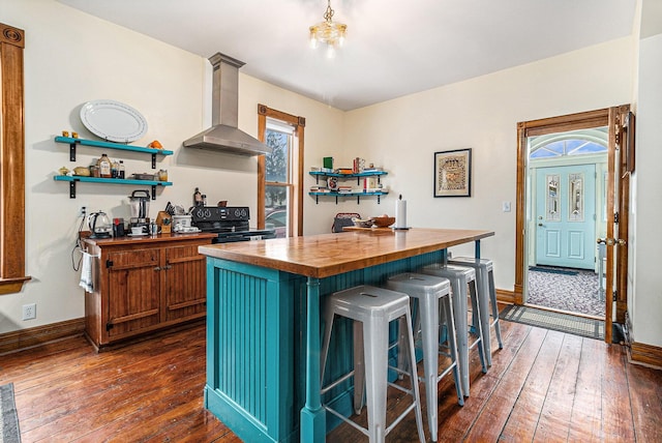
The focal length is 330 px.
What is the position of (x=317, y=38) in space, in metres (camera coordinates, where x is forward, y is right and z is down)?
(2.65, -0.11, -1.48)

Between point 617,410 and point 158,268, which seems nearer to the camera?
point 617,410

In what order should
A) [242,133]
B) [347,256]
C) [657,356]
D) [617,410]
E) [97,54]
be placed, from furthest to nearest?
[242,133] > [97,54] > [657,356] > [617,410] > [347,256]

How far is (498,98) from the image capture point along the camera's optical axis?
4.05 meters

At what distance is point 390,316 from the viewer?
4.74 feet

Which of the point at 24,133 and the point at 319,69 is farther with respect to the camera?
the point at 319,69

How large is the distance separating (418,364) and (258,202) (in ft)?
9.38

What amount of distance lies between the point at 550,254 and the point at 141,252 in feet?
22.9

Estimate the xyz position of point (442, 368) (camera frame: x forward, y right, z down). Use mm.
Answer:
(2346, 795, 1053)

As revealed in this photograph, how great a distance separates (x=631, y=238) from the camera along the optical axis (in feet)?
9.41

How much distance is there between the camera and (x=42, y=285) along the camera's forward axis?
2764mm

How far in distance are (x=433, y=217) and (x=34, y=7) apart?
4644 millimetres

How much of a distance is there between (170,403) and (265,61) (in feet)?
11.4

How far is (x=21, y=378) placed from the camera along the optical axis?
2.18 metres

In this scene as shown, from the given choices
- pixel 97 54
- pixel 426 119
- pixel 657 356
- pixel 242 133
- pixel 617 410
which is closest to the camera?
pixel 617 410

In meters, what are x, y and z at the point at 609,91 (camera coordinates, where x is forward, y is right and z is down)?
(3.37, 2.86, -1.33)

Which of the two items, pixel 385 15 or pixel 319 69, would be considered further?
pixel 319 69

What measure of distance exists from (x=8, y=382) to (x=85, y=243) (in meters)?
1.09

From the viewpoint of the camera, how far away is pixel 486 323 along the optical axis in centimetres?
235

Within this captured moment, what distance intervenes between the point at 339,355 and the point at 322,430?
1.38 ft

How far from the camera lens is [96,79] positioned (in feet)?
9.87

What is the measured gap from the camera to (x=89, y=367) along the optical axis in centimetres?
234

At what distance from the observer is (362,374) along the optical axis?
5.97 ft
